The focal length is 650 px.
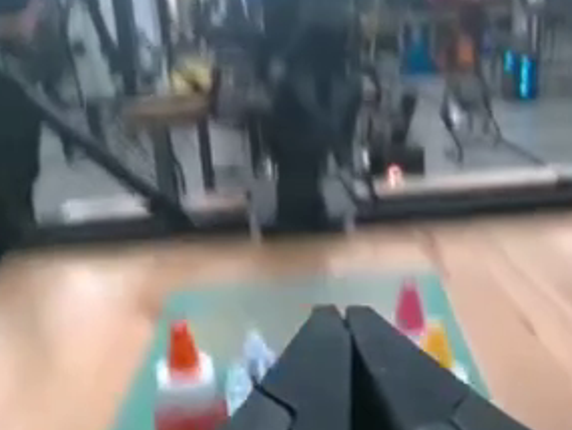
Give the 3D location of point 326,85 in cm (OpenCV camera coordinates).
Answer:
(3.4, -11.1, 57.3)

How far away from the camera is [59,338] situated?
1.824 feet

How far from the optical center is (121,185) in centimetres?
76.1

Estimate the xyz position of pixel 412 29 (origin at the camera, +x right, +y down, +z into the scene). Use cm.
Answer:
(96.6, -141.7, 509.2)

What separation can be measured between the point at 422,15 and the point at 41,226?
4723 millimetres

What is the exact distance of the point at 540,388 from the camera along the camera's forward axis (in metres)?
0.42

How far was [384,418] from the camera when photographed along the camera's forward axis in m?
0.08

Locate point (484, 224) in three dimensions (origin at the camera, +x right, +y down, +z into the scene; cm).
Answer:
(22.5, 1.1, 74.5)

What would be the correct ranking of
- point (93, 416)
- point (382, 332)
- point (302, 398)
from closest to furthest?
point (302, 398)
point (382, 332)
point (93, 416)

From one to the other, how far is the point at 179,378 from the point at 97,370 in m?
0.24

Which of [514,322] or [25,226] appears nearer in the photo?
[514,322]

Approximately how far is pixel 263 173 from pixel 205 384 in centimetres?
47.8

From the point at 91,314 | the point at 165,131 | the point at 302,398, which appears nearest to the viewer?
the point at 302,398

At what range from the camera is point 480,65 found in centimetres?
511.3

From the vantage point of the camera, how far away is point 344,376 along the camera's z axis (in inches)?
3.18

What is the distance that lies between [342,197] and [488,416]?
2.312 feet

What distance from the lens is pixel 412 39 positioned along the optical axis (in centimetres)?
509.8

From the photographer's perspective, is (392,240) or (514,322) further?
(392,240)

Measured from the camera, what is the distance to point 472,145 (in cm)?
453.2

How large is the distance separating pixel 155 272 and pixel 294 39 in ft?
0.91

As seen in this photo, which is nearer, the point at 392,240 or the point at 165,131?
the point at 392,240

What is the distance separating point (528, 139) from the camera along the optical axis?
4.76m

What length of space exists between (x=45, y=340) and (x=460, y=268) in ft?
1.27
